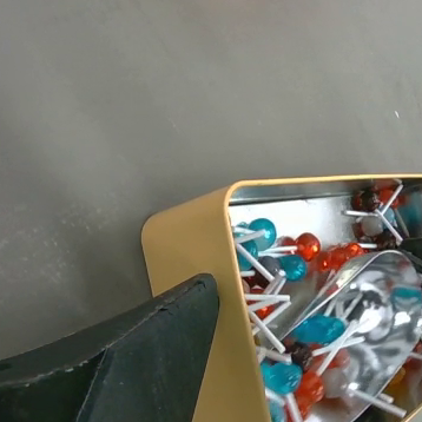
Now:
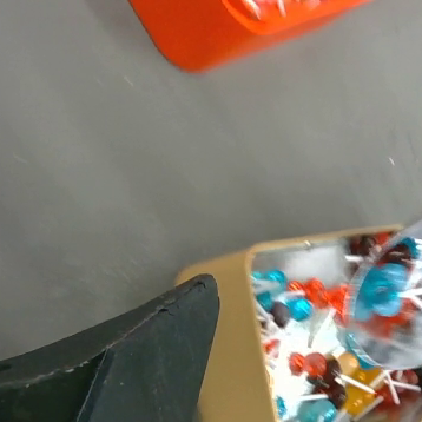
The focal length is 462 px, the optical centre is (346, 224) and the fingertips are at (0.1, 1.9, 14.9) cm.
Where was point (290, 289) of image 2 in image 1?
[281, 244]
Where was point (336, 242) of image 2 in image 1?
[335, 192]
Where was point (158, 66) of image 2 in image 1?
out of view
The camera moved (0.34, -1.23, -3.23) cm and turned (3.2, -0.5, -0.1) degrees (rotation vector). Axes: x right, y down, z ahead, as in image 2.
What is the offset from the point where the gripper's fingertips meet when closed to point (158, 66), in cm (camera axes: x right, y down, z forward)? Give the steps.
Same point in image 1: out of view, so can't triangulate
Estimated depth ~ 23.5 cm
Right of the camera ~ -9.7 cm
Down from the camera ~ -8.1 cm
Offset = (right, down, depth) - fingertips = (-9.7, -8.1, 23.5) - (0.1, 1.9, 14.9) = (-9.8, -10.0, 8.6) cm
Would the fingertips close on that exact spot? no
